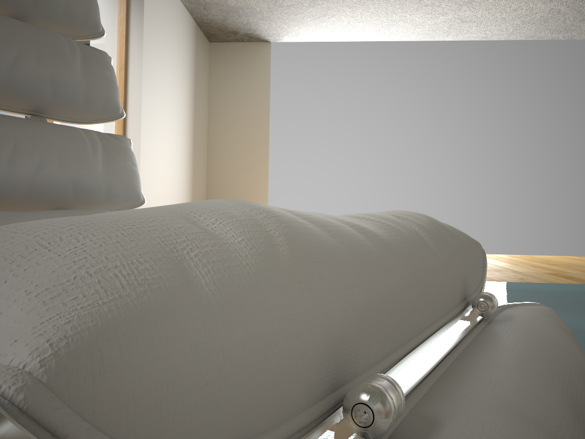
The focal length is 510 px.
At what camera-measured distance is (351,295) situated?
23 centimetres

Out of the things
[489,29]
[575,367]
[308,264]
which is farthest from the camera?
[489,29]

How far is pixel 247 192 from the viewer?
5.97 m

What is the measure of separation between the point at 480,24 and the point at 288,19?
79.9 inches

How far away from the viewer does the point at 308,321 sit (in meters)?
0.20

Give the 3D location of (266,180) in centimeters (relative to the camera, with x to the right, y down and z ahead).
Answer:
(-31, -28, 596)

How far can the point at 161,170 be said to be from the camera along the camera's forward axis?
4.41 m

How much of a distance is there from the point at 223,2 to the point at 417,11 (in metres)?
1.92

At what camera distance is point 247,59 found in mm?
6014

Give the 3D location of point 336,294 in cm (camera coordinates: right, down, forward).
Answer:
(2, 4, 22)

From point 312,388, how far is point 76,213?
547 mm

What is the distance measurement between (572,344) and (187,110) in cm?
505

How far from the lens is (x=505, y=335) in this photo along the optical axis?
0.39 m

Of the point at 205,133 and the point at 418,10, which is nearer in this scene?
the point at 418,10

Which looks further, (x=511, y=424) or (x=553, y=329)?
(x=553, y=329)

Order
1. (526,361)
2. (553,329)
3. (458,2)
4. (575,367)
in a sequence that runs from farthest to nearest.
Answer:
(458,2)
(553,329)
(575,367)
(526,361)

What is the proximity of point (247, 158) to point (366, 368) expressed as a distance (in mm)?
5803

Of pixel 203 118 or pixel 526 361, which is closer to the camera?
pixel 526 361

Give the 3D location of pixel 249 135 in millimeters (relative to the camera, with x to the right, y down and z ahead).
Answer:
(-510, -810, 5990)

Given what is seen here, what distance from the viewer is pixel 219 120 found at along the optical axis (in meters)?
6.02

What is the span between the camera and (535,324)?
1.46 feet

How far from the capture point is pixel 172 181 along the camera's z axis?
4.71m

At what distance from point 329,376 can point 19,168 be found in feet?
1.86
